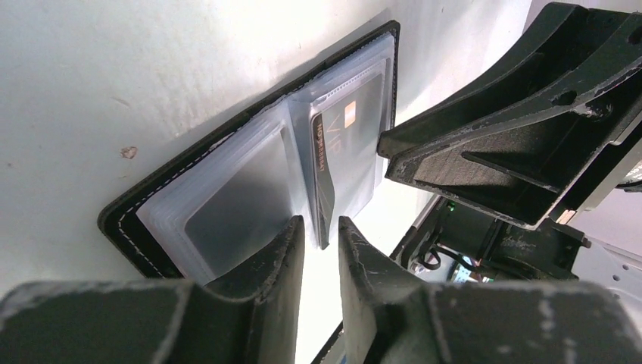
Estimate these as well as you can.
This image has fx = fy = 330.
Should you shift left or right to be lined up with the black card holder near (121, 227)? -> Left.
